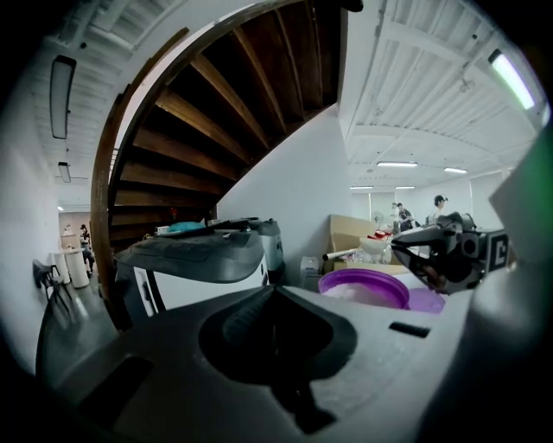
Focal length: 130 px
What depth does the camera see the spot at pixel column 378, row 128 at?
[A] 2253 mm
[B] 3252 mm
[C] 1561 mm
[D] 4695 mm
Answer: C
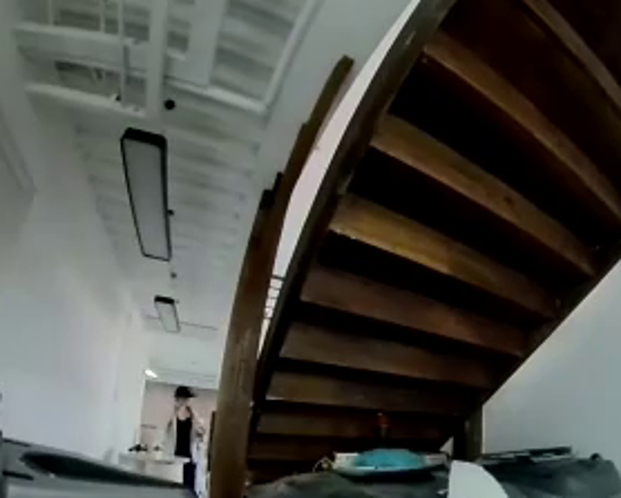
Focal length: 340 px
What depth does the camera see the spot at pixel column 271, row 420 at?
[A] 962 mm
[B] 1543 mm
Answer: B
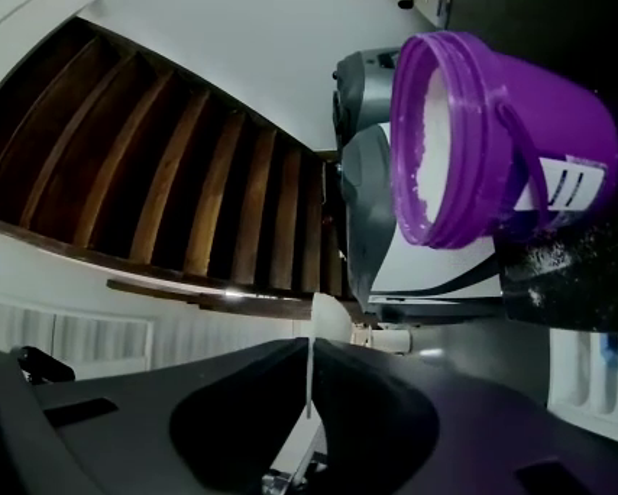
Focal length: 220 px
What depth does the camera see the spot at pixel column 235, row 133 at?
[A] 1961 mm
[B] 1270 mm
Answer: B
